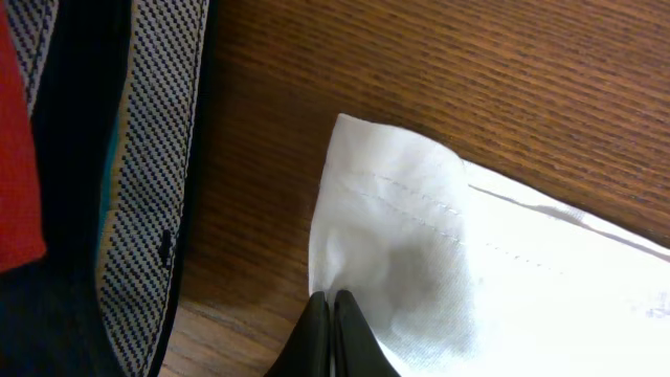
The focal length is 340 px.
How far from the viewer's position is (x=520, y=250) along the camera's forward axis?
9.9cm

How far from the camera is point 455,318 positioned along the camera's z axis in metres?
0.100

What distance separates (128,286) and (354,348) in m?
0.069

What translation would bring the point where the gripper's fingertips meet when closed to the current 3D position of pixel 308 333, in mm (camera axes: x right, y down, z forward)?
(-5, -4, -26)

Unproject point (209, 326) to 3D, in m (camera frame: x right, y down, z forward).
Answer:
(-0.039, 0.043, 0.105)

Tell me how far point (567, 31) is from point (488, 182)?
5.1cm

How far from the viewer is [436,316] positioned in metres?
0.101

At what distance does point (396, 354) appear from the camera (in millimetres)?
102

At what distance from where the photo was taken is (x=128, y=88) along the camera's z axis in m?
0.092

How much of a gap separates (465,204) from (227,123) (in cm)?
7.7

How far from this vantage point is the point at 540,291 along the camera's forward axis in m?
0.098

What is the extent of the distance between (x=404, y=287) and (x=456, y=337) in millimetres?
21

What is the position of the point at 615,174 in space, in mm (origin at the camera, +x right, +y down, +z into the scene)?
(80, -4, 96)

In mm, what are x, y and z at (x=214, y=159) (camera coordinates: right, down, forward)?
(-39, -9, 108)

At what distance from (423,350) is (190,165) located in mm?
89

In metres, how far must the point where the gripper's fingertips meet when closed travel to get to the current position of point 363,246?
0.020

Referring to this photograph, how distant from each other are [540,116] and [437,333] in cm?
7.1

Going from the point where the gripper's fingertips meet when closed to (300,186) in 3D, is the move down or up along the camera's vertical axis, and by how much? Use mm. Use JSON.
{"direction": "up", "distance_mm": 34}

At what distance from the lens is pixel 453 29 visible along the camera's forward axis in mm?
103

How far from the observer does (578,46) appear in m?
0.099

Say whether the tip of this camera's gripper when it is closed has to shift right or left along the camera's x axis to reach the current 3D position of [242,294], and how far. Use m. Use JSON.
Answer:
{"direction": "left", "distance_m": 0.028}

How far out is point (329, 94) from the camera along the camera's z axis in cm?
10.5
